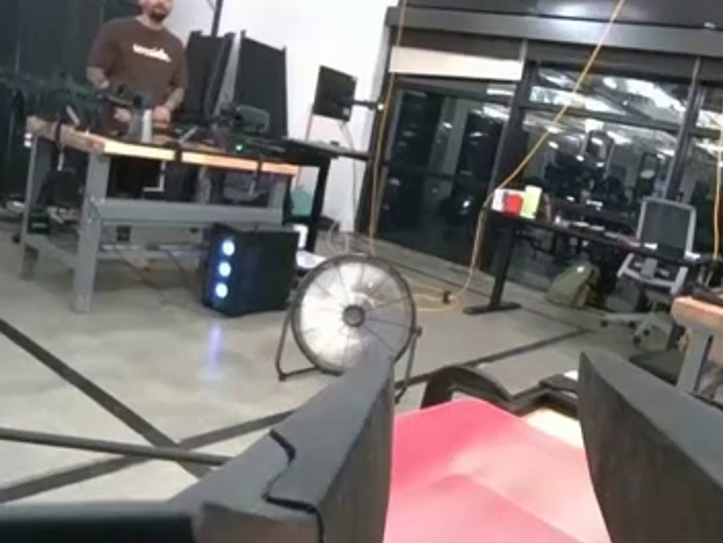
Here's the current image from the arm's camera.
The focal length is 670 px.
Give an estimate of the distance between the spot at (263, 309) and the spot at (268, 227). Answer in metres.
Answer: ~0.471 metres
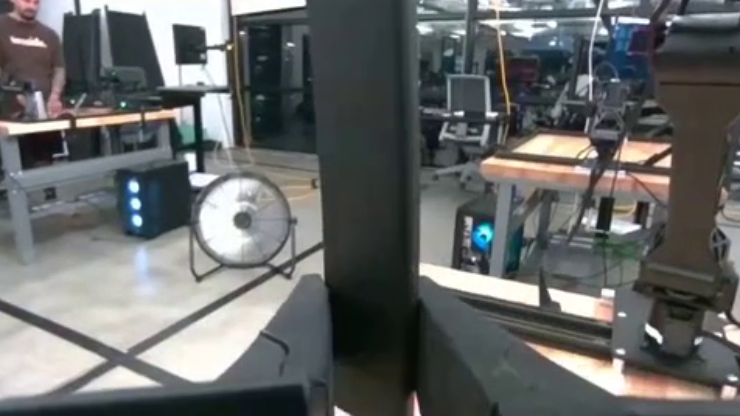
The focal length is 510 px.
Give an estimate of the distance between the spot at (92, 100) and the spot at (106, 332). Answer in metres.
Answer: ~1.838 metres
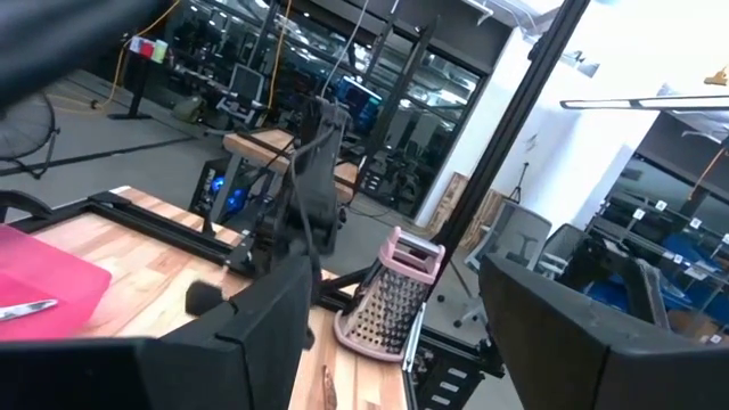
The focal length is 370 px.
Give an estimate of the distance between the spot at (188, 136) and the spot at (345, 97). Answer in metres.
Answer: ~2.401 metres
